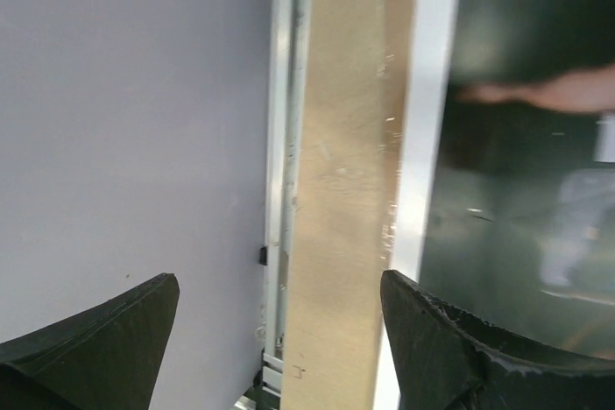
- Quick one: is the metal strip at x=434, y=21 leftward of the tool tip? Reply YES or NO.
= NO
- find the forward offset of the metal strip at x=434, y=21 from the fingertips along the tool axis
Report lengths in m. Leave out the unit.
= 0.095
